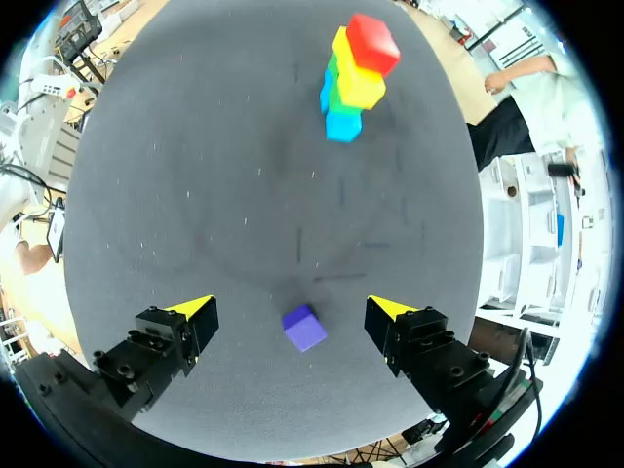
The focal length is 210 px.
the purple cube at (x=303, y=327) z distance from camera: 16.7 cm
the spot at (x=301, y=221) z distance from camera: 20.3 cm
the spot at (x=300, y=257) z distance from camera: 20.1 cm
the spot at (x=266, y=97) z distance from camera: 20.3 cm
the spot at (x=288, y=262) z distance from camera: 19.9 cm
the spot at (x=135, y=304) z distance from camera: 16.7 cm
